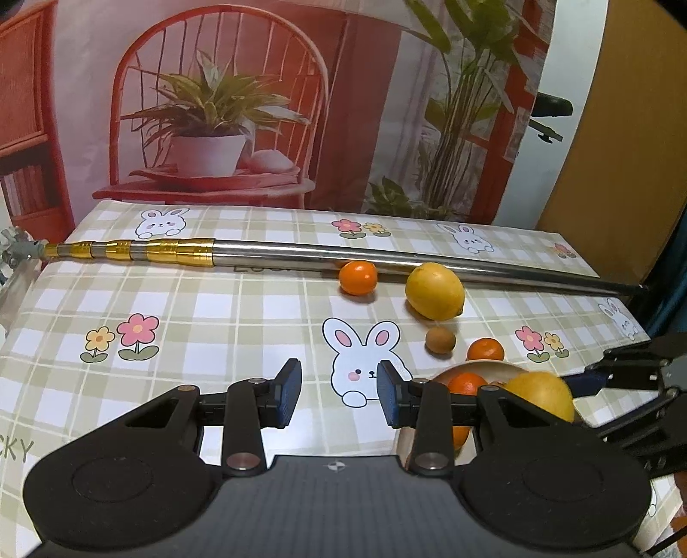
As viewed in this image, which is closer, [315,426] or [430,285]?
[315,426]

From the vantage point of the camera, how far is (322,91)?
466 mm

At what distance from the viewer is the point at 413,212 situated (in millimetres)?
676

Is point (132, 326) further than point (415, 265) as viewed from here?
No

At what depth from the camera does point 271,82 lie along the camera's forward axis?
0.437 m

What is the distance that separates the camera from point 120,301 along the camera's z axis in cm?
25.1

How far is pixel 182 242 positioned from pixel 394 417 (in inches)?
10.94

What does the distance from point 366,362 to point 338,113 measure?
0.443 m

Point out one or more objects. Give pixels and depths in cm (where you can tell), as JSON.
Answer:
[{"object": "held lemon", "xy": [542, 393]}, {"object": "bowl", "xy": [477, 368], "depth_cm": 23.4}, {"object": "checked bunny tablecloth", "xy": [193, 309], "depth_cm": 26.3}, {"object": "long steel pole", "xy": [429, 257]}]

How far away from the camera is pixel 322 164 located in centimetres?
56.3

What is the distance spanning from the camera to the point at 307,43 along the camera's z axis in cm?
40.2

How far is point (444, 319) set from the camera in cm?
28.5

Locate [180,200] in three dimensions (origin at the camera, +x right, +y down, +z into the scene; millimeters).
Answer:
(-294, -170, 536)

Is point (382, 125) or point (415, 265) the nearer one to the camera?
point (415, 265)

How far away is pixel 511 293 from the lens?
36.1 cm

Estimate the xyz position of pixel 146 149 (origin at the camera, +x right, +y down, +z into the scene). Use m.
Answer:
(-0.334, -0.247, 0.451)

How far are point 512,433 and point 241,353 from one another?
0.689 feet

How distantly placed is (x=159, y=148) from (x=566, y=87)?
3.631 ft
